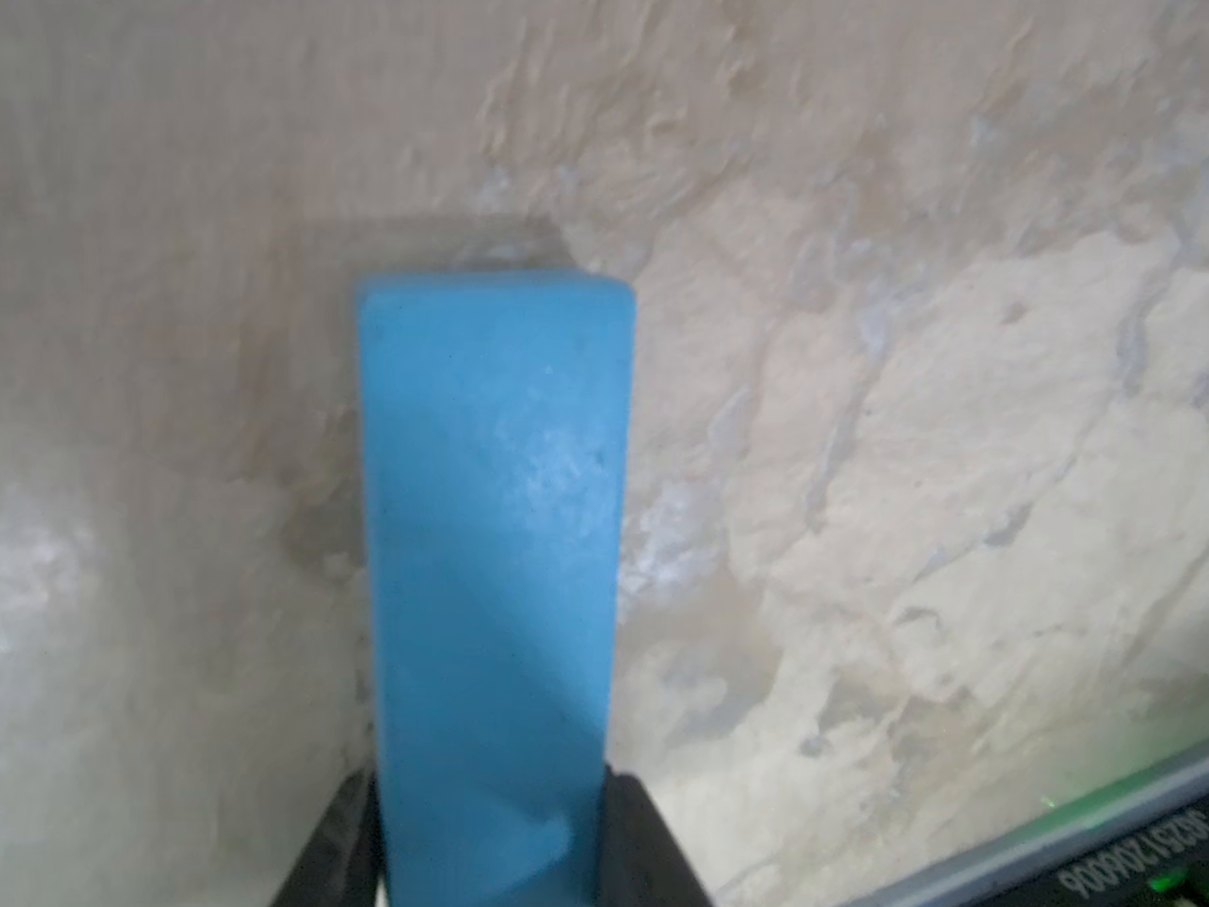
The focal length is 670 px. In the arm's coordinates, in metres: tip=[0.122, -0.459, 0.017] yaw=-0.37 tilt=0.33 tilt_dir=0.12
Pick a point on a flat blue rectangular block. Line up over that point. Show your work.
Flat blue rectangular block: at (494, 521)
Spot straight below the gripper: (508, 810)
Gap right in the picture ≈ -0.004 m
Gap up in the picture ≈ 0.047 m
Picture right, in the arm's axes = (cos(yaw), sin(yaw)) = (cos(-0.37), sin(-0.37)) = (0.932, -0.362)
Picture up, in the arm's axes = (-sin(yaw), cos(yaw)) = (0.362, 0.932)
Move = gap right × picture right + gap up × picture up = -0.004 × (0.932, -0.362) + 0.047 × (0.362, 0.932) = (0.013, 0.045) m
Goal = tip + move = (0.122, -0.459) + (0.013, 0.045) = (0.135, -0.414) m
Distance to move = √(0.013² + 0.045²) = 0.047 m
Lined up before moving (within 0.02 m)? 0.047 ≥ 0.02, so no
